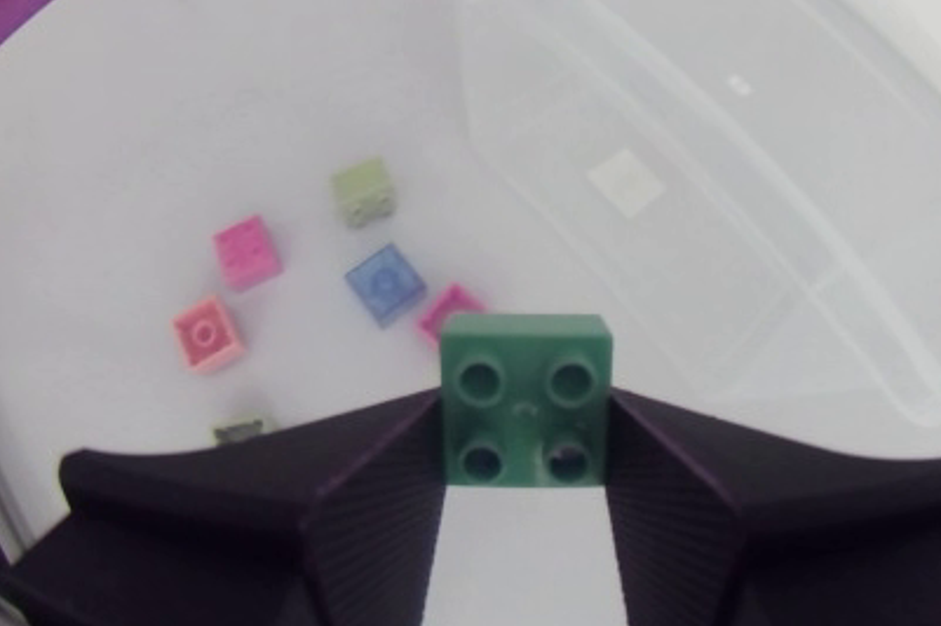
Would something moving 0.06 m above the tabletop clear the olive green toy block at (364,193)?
yes

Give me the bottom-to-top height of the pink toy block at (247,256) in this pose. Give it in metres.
0.022 m

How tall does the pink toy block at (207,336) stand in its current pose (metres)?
0.021 m

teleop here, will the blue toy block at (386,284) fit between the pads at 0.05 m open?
yes

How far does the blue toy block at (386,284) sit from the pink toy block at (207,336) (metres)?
0.106 m

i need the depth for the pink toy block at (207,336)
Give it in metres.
0.249 m

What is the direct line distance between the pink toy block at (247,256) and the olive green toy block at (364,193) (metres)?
0.076 m

